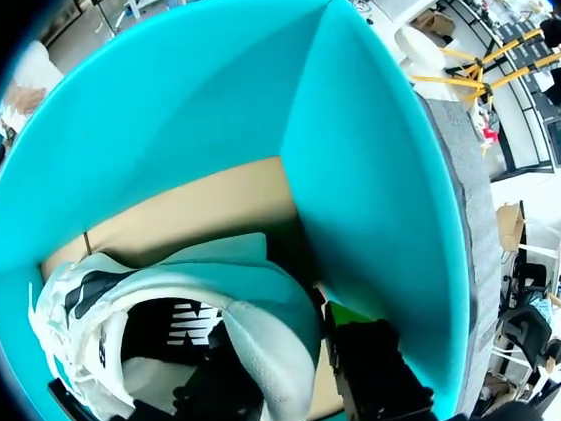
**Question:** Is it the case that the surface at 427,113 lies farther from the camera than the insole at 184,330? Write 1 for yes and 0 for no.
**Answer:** 1

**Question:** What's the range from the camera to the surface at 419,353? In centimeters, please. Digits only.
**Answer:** 5.2

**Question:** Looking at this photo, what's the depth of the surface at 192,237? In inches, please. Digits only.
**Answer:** 6.1

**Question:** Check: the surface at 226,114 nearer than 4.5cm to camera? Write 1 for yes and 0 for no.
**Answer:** 0

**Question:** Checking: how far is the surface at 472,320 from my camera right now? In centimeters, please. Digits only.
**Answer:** 18.7

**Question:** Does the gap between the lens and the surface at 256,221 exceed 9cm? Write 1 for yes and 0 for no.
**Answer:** 1

